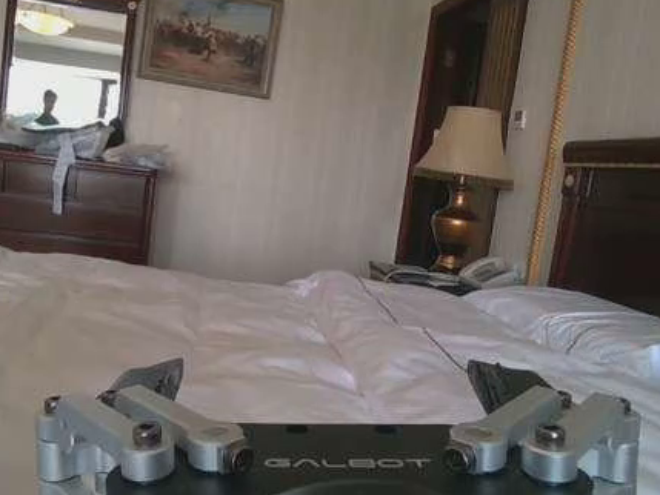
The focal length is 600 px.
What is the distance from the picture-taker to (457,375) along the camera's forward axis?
96.9cm

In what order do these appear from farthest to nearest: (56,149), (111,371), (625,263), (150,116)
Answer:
(150,116) > (56,149) > (625,263) > (111,371)

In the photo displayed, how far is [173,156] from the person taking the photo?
11.977ft

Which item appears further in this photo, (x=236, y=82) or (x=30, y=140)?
(x=236, y=82)

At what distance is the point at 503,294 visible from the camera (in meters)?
1.891

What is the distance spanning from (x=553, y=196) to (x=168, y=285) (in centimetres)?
157.8

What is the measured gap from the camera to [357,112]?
12.724 feet

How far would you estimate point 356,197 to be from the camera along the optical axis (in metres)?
3.960

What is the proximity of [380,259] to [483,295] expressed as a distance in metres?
2.159

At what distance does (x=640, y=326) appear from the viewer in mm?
1566

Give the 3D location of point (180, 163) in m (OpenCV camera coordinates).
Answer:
(-0.923, -0.521, 3.670)

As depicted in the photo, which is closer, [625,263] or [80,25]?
[625,263]

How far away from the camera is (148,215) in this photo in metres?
3.197

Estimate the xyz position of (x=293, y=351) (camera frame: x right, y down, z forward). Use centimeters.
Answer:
(-6.8, 18.9, 110.6)

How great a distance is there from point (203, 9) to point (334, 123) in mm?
1058

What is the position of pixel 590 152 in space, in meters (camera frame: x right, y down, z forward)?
(0.899, -0.330, 2.123)

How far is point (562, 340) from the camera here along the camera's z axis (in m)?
1.570

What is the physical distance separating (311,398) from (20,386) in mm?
409

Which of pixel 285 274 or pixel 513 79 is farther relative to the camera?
pixel 285 274

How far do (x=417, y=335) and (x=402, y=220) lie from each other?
290.5cm

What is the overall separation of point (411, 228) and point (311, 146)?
833 millimetres

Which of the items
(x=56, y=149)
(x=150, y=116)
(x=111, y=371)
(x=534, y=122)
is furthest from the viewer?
(x=150, y=116)

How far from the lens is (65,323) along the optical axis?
3.682 ft
